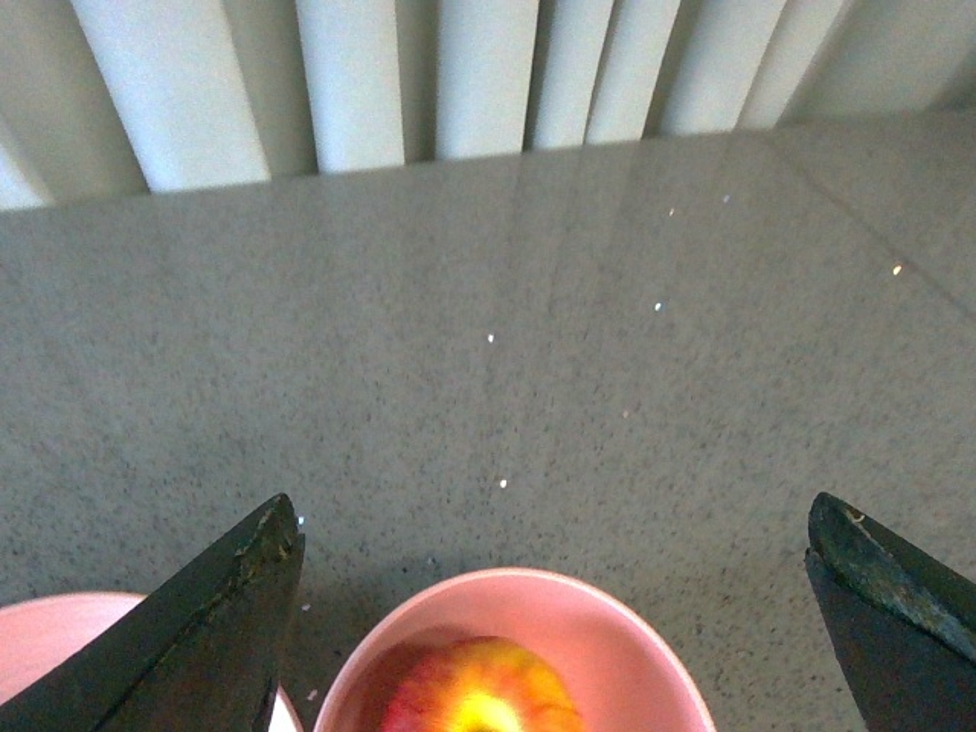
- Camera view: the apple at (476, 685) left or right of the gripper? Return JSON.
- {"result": "left"}
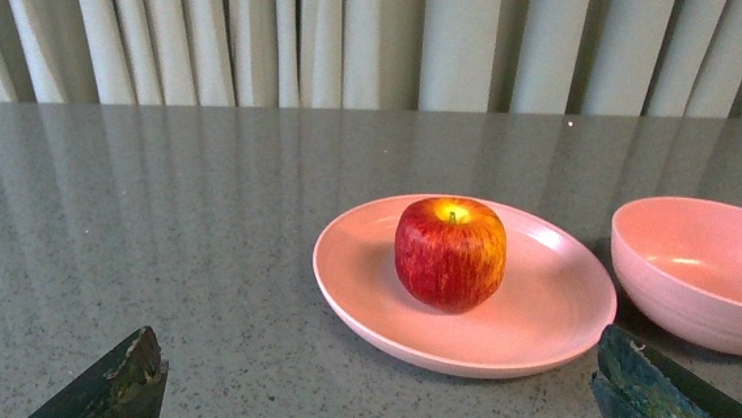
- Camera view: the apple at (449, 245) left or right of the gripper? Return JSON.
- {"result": "right"}
